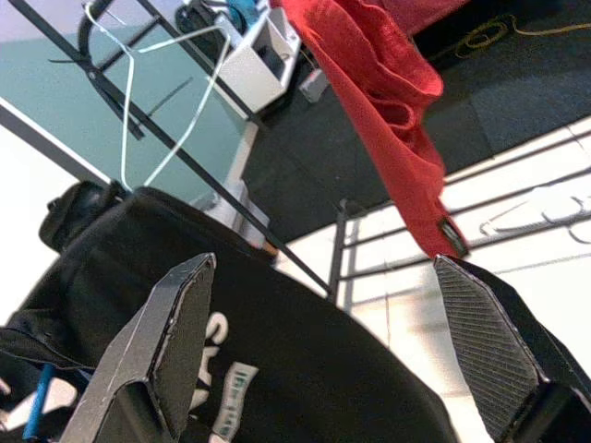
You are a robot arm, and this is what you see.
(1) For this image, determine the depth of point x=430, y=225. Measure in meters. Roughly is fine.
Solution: approx. 0.60 m
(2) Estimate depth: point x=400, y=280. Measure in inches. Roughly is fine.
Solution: approx. 39 in
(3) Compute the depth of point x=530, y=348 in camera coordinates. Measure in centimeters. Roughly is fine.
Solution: approx. 7 cm
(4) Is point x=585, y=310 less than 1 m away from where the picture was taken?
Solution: yes
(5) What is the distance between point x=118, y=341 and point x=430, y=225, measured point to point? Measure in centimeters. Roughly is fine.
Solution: approx. 58 cm
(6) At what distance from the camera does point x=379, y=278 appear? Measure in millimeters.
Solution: approx. 1040 mm
